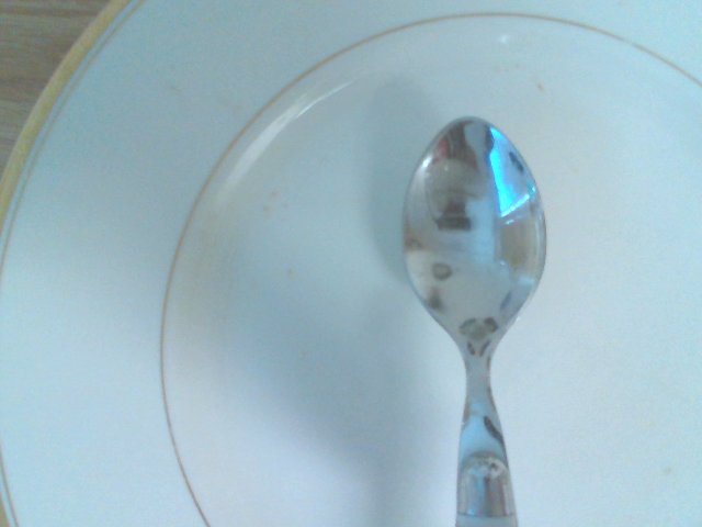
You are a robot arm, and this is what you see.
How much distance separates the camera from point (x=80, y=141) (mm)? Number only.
164
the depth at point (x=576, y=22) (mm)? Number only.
169
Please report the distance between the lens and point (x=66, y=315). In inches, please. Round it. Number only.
6
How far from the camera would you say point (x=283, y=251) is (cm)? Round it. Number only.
17
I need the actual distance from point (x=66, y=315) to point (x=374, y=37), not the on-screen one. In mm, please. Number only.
101
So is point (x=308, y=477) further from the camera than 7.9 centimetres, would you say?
Yep.
